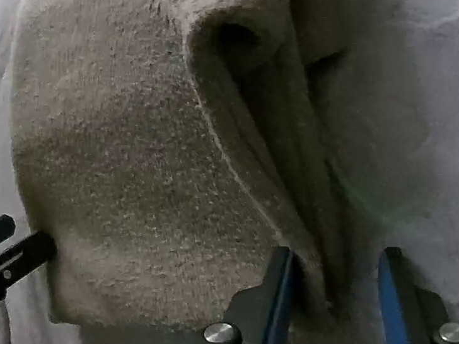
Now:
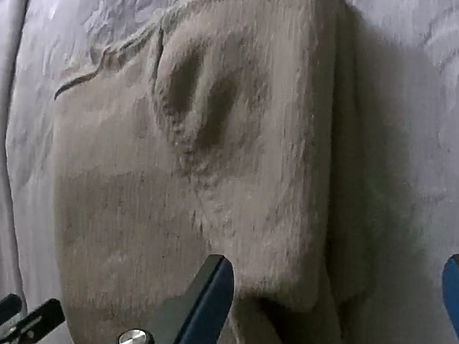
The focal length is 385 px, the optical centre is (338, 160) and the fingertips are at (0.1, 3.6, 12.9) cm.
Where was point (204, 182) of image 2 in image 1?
out of view
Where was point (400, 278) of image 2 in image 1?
[375, 38]
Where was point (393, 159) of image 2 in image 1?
out of view
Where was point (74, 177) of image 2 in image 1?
[36, 16]
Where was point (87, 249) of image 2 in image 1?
[39, 81]
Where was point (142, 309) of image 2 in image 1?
[86, 124]
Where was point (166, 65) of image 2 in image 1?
out of view
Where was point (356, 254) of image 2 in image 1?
[326, 9]
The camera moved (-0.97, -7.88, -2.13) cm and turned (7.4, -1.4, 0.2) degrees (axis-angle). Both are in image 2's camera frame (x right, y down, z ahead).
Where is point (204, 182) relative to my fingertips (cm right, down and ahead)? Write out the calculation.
In image 1: out of view, so can't triangulate
Depth ≈ 18.0 cm
Right of the camera ≈ -6.6 cm
Down from the camera ≈ 1.1 cm
Offset = (right, down, depth) − fingertips = (-6.6, 1.1, 18.0) − (0.1, 3.6, 12.9) = (-6.7, -2.5, 5.1) cm
Between the fingers? no
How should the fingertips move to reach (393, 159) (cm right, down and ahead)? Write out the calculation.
In image 1: out of view, so can't triangulate
Depth ≈ 16.9 cm
Right of the camera = (x − centre x) × depth ÷ focal length = (393 − 338) × 16.9 ÷ 385 = 2.4 cm
Down from the camera = (y − centre y) × depth ÷ focal length = (159 − 160) × 16.9 ÷ 385 = 0.0 cm
Offset = (right, down, depth) − fingertips = (2.4, 0.0, 16.9) − (0.1, 3.6, 12.9) = (2.3, -3.6, 4.0) cm
Between the fingers? no
